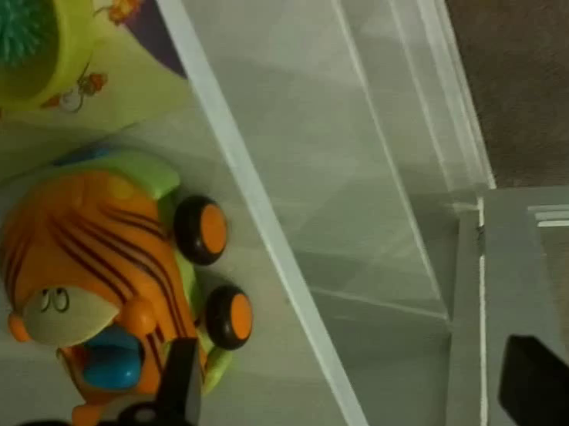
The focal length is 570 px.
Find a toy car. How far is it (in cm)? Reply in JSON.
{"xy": [102, 247], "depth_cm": 20.7}
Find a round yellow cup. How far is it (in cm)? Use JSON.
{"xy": [19, 87], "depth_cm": 20.7}
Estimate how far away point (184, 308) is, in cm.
23.9
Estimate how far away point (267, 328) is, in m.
0.268
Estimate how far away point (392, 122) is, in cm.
75.2
